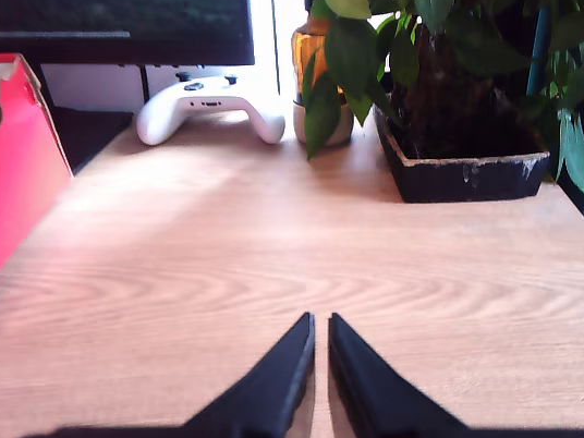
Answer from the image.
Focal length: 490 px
Input: What's the 3D distance point (447, 422) to point (190, 337)? Reply in plain English.
Output: About 25.0 cm, straight-line.
Input: Next: point (266, 159) or the black rectangular tray @ (464, 167), which is closer to the camera? Reply in plain English.
Output: Should be the black rectangular tray @ (464, 167).
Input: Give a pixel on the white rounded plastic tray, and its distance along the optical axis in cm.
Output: I don't see a white rounded plastic tray.
Input: hey which is further back, point (81, 376) or the glossy white game controller @ (208, 106)
Reply in plain English.
Output: Farther: the glossy white game controller @ (208, 106)
